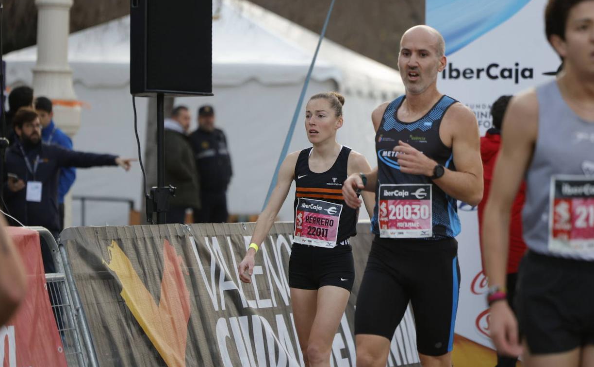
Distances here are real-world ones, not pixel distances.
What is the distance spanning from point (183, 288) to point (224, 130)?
20539 millimetres

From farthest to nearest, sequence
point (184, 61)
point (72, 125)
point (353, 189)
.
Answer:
point (72, 125)
point (184, 61)
point (353, 189)

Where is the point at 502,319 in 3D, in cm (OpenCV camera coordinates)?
(67, 44, 606)

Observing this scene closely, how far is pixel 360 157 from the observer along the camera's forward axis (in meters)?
12.0

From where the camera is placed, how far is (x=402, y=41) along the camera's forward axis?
9781 mm

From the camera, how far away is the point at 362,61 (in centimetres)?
3306

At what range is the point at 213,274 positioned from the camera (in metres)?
13.0

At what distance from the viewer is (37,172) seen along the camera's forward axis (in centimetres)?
1670

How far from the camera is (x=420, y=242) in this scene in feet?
31.6

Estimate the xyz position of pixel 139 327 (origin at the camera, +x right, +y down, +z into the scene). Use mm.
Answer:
(-986, 900, 11617)

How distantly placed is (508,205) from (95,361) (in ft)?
16.5

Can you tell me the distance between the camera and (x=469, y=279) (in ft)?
50.5

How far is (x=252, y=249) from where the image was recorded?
11672 mm

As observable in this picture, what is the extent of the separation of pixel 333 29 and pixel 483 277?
31.2 meters

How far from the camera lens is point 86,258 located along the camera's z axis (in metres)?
11.3

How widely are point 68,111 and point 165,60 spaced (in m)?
10.9

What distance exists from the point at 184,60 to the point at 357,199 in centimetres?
447

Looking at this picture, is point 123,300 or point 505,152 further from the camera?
point 123,300

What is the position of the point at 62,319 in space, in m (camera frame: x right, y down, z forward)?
(-1.37, 0.79, 10.90)

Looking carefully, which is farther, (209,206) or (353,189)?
(209,206)

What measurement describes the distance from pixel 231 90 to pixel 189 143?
7.04 meters

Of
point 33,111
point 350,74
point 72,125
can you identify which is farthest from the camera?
point 350,74

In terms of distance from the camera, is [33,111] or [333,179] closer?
[333,179]
